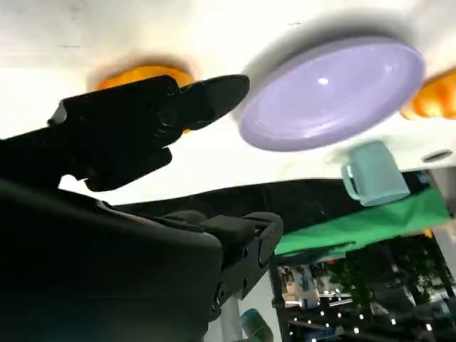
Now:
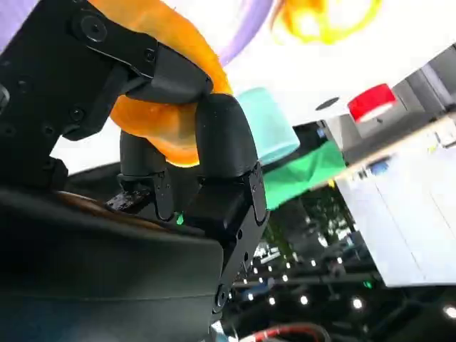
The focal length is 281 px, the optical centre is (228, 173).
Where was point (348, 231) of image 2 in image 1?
[443, 293]
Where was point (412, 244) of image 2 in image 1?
out of view
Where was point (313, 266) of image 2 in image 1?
[393, 325]
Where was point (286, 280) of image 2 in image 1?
[357, 332]
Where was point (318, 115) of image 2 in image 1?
[425, 165]
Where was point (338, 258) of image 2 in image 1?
[427, 324]
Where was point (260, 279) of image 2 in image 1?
[327, 324]
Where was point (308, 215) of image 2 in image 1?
[395, 263]
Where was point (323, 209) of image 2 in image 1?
[413, 261]
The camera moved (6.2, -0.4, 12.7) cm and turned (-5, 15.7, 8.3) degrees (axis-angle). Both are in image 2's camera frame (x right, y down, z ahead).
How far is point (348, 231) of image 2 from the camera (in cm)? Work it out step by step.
In image 1: (443, 293)
Lens distortion: small
With the camera's turn undone = (443, 293) rotated by (5, -15.7, -8.3) degrees = (347, 228)
Disparity in y = 228 - 231 = -3 px, too small to triangulate
Estimated depth ≈ 436.1 cm
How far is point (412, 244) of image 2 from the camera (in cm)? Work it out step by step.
In image 1: out of view, so can't triangulate
Estimated depth ≈ 207.3 cm
